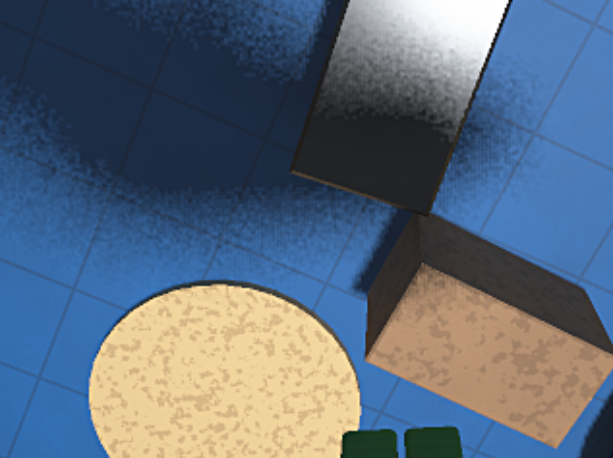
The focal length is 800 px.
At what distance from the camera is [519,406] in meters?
0.23

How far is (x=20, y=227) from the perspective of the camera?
267mm

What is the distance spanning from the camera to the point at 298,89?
0.24 meters

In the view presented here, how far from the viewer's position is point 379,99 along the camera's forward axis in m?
0.20

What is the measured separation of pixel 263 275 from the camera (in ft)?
0.87

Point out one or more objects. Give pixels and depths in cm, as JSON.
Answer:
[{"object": "box", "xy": [486, 329], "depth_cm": 21.7}, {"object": "coaster", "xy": [225, 399], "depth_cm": 28.1}, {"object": "block", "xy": [418, 28], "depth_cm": 19.1}]

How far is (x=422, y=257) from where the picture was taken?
0.21 meters

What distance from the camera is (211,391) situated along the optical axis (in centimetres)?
28.0
